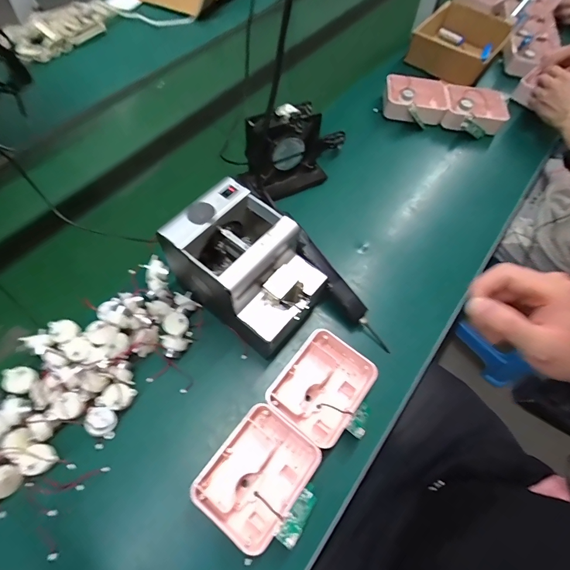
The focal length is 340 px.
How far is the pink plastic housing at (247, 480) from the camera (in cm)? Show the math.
Edge pixels: (296, 429), (218, 527)
True size ≈ 14.9 cm
Size in the image = √((296 - 218)² + (527 - 429)²) = 125 px
Depth = focal length × true size / size in the image = 340 × 14.9 / 125 = 40.5 cm
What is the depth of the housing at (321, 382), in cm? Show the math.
Edge pixels: (357, 351), (297, 428)
True size ≈ 13.1 cm
Size in the image = √((357 - 297)² + (428 - 351)²) = 98 px
Depth = focal length × true size / size in the image = 340 × 13.1 / 98 = 45.4 cm
